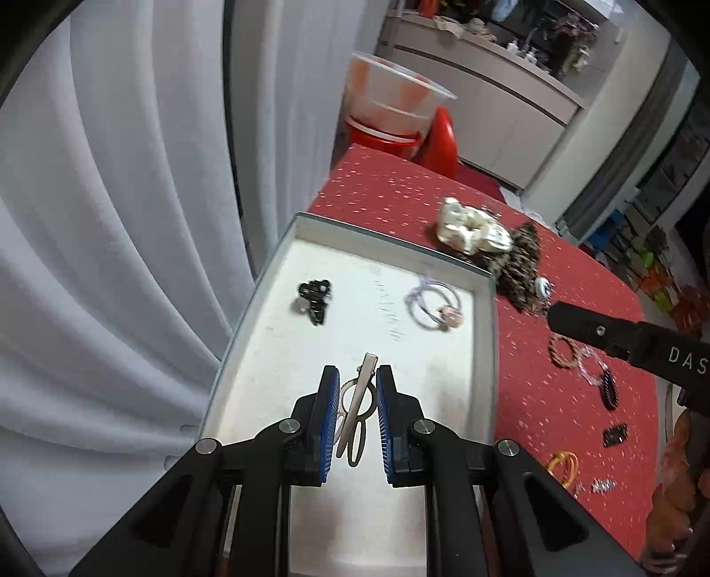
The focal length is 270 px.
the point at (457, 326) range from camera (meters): 0.259
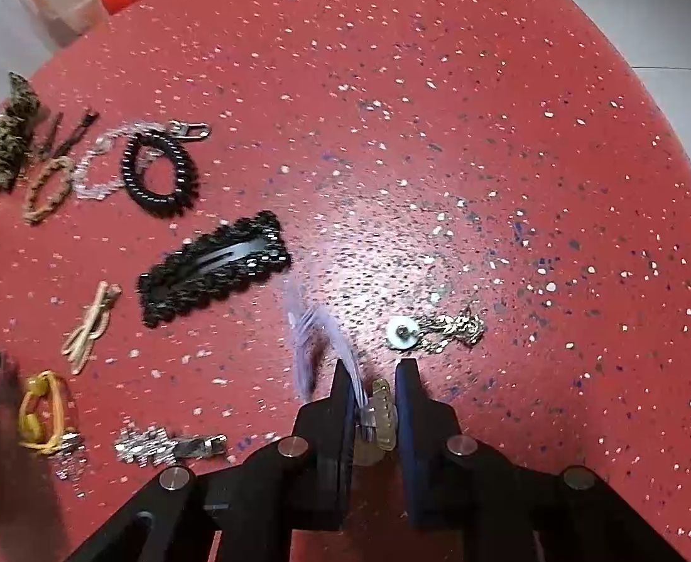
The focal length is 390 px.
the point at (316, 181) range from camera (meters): 0.174
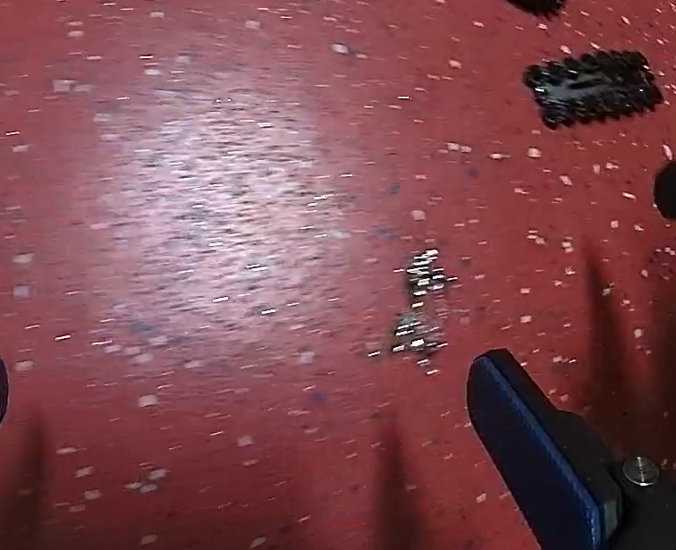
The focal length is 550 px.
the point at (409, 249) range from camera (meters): 0.184
